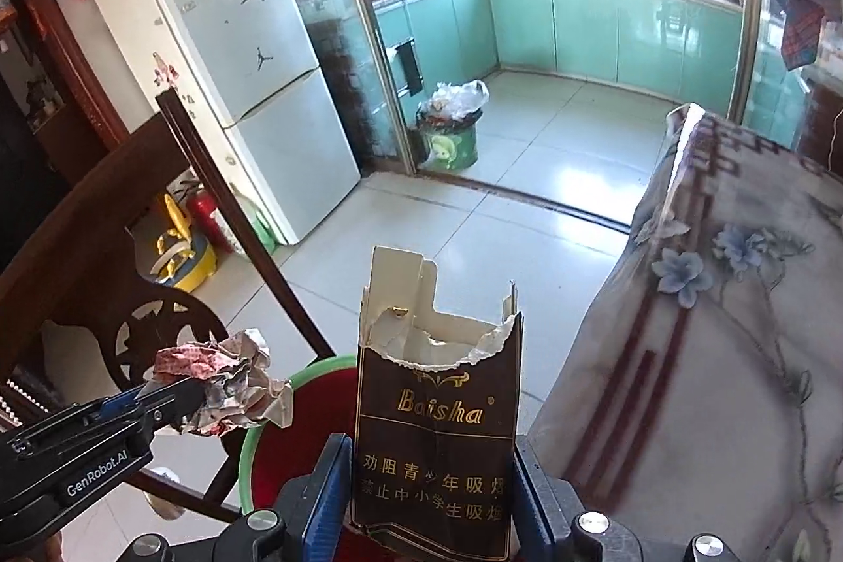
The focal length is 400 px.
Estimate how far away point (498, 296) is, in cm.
125.3
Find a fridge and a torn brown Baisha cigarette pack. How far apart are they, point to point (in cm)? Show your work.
Fridge: at (234, 79), depth ~ 102.4 cm
Torn brown Baisha cigarette pack: at (438, 380), depth ~ 10.5 cm
Difference across the image ~ 107.9 cm
Depth difference = 102.4 - 10.5 = 91.9 cm
Total distance = sqrt(difference across the image**2 + depth difference**2) = sqrt(107.9**2 + 91.9**2) = 141.7 cm
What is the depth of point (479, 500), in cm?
10.1
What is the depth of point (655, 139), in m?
1.601
